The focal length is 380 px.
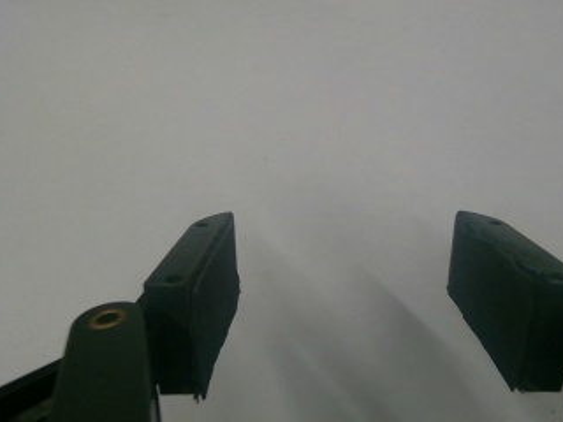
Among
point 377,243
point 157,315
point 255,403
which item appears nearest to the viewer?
point 157,315

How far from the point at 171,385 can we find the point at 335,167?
106mm

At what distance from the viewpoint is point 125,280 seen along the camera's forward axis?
0.443 feet

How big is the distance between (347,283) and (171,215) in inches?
2.79

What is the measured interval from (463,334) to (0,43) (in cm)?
27.4

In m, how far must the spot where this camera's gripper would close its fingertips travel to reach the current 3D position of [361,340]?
0.03

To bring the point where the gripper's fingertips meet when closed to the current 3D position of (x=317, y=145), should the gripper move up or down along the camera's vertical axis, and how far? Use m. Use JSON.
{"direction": "up", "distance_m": 0.034}

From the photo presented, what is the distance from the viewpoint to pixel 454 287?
102mm

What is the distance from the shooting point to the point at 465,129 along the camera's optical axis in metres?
0.16

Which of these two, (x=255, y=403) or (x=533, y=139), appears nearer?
(x=255, y=403)

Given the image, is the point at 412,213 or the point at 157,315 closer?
the point at 157,315

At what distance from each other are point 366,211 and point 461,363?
0.06 meters

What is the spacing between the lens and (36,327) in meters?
0.13

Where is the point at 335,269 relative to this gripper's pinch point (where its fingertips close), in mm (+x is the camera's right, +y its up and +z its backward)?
(1, -14, -18)

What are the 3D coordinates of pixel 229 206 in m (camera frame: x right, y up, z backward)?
(-0.019, 0.002, -0.148)

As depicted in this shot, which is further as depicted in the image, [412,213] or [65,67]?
[65,67]

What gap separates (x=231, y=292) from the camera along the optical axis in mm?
90

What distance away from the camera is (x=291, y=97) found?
0.592 feet

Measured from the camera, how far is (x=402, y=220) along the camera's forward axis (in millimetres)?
138

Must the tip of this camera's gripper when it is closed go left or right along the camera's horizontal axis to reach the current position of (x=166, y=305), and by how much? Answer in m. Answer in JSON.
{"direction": "left", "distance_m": 0.037}

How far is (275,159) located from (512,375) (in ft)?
0.38

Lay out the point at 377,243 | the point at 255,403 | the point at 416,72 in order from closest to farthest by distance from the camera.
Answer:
the point at 255,403 → the point at 377,243 → the point at 416,72

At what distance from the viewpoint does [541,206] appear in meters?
0.14

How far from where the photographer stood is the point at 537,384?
0.220 ft

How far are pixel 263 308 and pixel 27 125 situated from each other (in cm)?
14.5

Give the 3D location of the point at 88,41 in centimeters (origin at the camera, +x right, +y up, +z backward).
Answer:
(-10.7, 9.5, -22.1)

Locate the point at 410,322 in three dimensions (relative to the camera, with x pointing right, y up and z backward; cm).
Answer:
(4.1, -3.5, -11.7)
